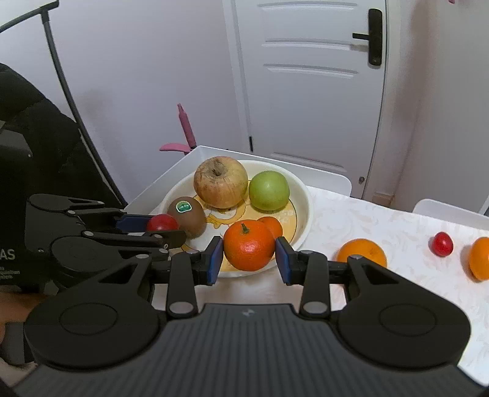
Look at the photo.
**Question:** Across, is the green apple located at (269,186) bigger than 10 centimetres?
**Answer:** no

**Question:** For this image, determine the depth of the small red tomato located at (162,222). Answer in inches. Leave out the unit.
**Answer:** 8.2

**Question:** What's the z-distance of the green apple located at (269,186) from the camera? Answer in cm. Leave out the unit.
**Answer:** 28.2

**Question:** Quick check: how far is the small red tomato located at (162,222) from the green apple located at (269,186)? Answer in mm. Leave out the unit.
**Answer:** 137

